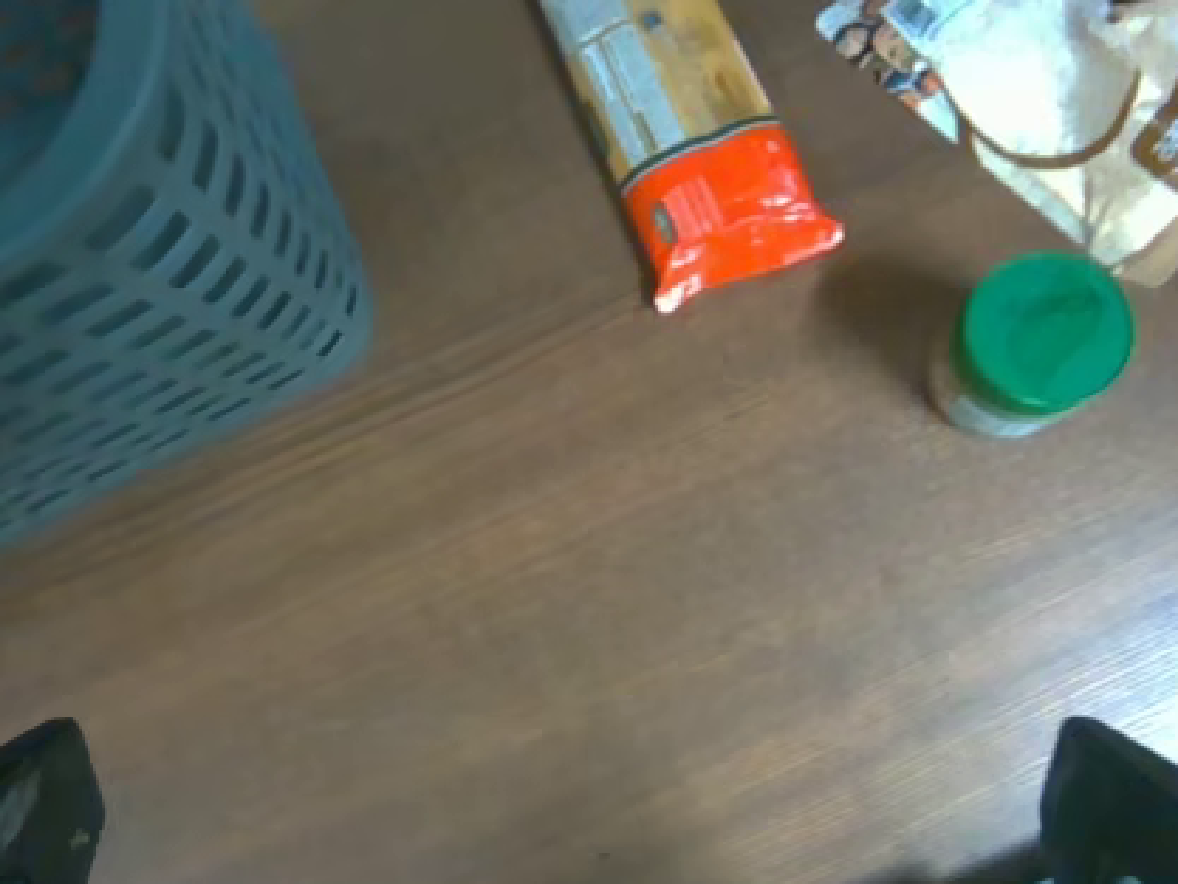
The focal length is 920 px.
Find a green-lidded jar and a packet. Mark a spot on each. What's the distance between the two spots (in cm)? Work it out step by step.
Green-lidded jar: at (1035, 351), depth: about 37.0 cm
Packet: at (704, 165), depth: about 46.4 cm
Gap in the image plane: about 15.9 cm
Depth gap = 46.4 - 37.0 = 9.4 cm
Straight-line distance = sqrt(gap in the image plane^2 + depth gap^2) = sqrt(15.9^2 + 9.4^2) = 18.5 cm
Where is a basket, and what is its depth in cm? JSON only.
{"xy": [26, 275], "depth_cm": 26.9}
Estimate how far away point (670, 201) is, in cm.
46.6
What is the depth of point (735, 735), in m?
0.44
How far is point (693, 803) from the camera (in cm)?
44.3
